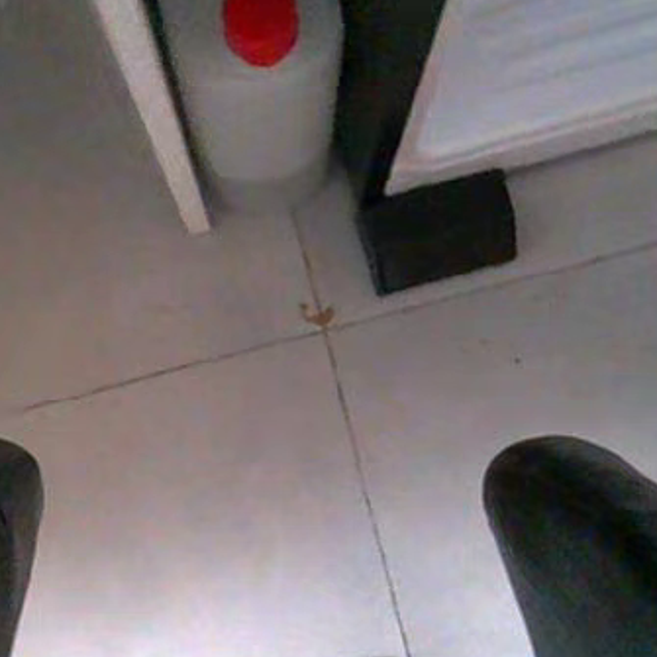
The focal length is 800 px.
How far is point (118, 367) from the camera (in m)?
0.649
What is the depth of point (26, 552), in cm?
9.7
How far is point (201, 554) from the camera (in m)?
0.631
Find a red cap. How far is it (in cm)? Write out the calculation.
Position in the image: (261, 10)
Endpoints: (223, 24), (297, 15)
Size in the image = √((297 - 223)² + (24 - 15)²) = 75 px
True size ≈ 4.1 cm
Distance = focal length × true size / size in the image = 800 × 4.1 / 75 = 43.7 cm
